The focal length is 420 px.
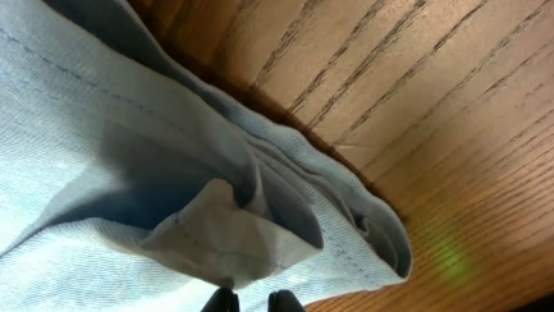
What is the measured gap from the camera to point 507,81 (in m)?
0.104

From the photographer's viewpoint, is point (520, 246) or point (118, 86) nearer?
point (118, 86)

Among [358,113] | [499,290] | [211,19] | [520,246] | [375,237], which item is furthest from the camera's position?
[499,290]

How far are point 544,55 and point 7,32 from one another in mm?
117

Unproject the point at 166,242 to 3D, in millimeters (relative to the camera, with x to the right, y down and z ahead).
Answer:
(-30, 23, 110)

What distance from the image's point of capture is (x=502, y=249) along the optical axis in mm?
157

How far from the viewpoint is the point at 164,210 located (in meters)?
0.118

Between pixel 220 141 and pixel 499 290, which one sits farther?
pixel 499 290

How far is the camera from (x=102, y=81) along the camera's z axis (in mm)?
87

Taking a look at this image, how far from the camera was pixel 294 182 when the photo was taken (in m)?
0.114

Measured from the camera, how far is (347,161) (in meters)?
0.120

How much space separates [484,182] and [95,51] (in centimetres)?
11.5

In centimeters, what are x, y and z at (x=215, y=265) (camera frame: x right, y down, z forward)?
(-1.7, 3.1, 11.6)

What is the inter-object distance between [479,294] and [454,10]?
0.446 feet

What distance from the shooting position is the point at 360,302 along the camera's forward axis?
180 mm

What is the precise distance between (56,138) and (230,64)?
1.78 inches

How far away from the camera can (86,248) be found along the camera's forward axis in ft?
0.424

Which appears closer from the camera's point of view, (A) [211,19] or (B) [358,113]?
(A) [211,19]

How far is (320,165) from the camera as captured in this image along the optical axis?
11.6cm

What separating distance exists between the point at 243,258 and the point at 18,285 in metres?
0.086

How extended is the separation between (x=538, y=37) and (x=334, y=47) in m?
0.046

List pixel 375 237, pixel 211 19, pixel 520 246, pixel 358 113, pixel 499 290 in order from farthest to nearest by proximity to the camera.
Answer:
pixel 499 290, pixel 520 246, pixel 375 237, pixel 358 113, pixel 211 19

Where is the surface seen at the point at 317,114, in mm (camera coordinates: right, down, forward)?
(10, -11, 107)
